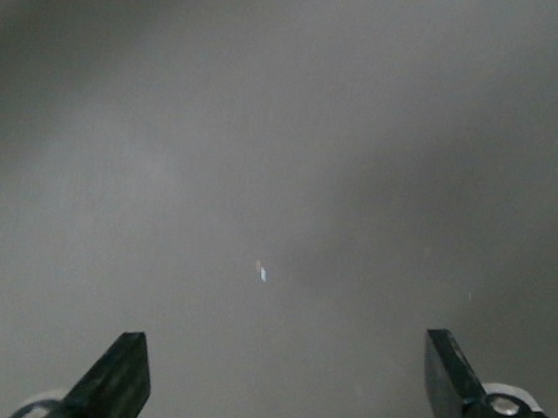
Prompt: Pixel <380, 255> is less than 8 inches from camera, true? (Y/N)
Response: N.

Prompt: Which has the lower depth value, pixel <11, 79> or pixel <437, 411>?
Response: Pixel <437, 411>.

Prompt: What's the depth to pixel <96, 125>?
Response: 17 inches.

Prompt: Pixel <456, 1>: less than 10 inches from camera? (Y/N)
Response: N.

